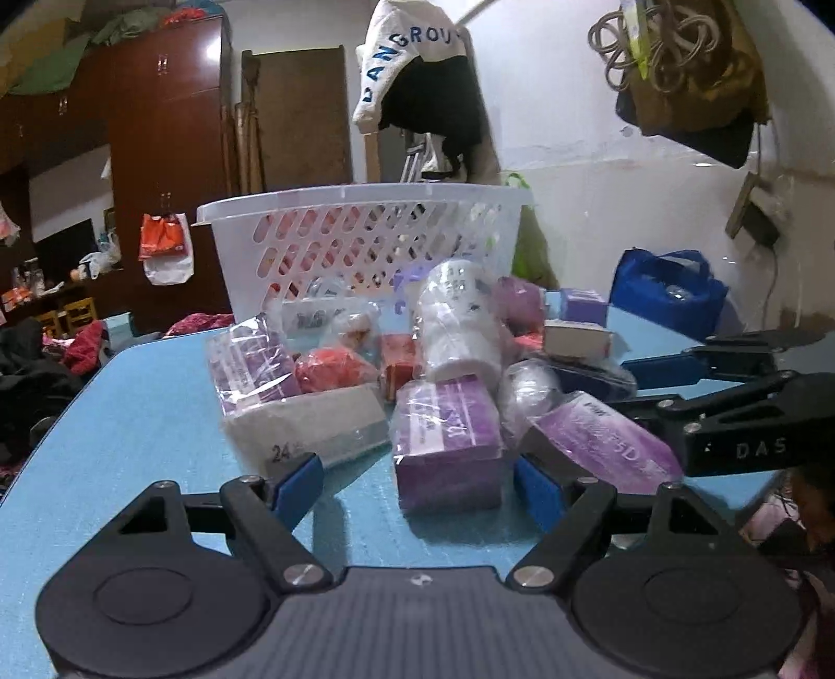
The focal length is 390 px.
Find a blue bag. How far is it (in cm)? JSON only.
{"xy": [697, 309], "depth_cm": 55.2}
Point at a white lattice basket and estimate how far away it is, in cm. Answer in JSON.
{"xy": [282, 241], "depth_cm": 26.0}
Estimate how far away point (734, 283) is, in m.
0.54
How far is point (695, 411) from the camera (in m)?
0.12
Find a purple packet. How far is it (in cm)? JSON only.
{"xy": [250, 364], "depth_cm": 19.0}
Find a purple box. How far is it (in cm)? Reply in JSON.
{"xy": [448, 448], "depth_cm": 13.5}
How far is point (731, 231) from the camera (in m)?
0.49
